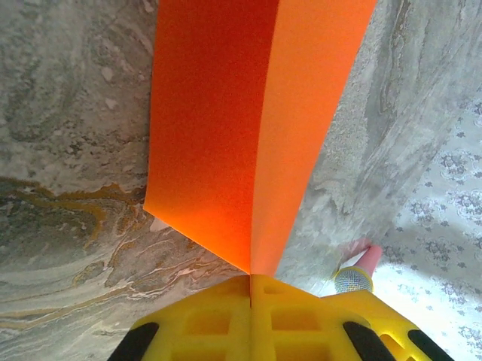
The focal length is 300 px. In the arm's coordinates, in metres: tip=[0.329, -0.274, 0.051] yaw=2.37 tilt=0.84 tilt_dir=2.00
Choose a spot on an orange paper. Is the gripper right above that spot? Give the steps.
Orange paper: at (250, 73)
Going straight down, the gripper lands at: (180, 229)
Error right in the picture ≈ 0.012 m
Error up in the picture ≈ 0.063 m
Picture right, in the arm's axes = (cos(yaw), sin(yaw)) = (cos(2.37), sin(2.37)) = (-0.717, 0.697)
Picture up, in the arm's axes = (-sin(yaw), cos(yaw)) = (-0.697, -0.717)
Move = error right × picture right + error up × picture up = 0.012 × (-0.717, 0.697) + 0.063 × (-0.697, -0.717) = (-0.053, -0.037) m
Goal = tip + move = (0.329, -0.274) + (-0.053, -0.037) = (0.276, -0.311) m
Distance to move = √((-0.053)² + (-0.037)²) = 0.065 m
Lined up (within 0.02 m)? 0.065 ≥ 0.02, so no
